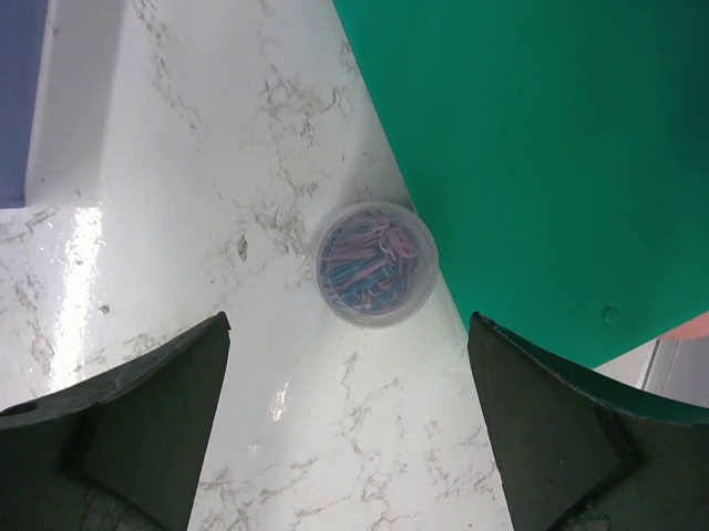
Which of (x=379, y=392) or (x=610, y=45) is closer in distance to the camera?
(x=610, y=45)

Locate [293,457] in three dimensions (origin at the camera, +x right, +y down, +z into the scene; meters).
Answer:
(-0.036, 0.117, 0.264)

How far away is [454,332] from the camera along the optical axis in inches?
10.60

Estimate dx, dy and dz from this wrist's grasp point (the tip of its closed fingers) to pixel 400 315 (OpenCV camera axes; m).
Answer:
(0.025, 0.003, 0.059)

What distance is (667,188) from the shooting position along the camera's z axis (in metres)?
0.225

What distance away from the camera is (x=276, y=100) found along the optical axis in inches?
9.15

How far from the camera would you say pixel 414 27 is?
0.203 metres

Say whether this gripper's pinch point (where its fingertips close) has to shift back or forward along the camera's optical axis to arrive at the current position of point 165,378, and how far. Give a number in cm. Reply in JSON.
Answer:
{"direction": "back", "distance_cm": 5.1}

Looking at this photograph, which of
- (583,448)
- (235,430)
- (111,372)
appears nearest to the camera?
(583,448)

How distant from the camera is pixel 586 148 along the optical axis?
0.218 metres

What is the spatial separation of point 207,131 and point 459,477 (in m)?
0.265

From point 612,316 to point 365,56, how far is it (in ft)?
0.603

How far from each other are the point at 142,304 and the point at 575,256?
233mm

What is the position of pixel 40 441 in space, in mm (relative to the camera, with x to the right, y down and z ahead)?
(-43, 24, 60)

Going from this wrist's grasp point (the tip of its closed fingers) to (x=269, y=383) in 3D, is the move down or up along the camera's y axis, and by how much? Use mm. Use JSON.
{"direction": "down", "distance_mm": 48}

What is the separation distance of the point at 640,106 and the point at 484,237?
0.105 meters

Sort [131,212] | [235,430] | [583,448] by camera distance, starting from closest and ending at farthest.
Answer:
[583,448] < [131,212] < [235,430]

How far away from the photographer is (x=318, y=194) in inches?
9.58

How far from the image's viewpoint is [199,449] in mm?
120

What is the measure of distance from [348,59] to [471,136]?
82 mm

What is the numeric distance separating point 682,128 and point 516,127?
91mm

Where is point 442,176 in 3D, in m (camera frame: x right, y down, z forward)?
(0.044, -0.044, 0.213)

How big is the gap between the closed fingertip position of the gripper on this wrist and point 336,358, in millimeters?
116

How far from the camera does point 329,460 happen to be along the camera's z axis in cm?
26.8

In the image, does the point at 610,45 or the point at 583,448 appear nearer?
the point at 583,448

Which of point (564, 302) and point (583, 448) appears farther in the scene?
point (564, 302)

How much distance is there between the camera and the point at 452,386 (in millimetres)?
275
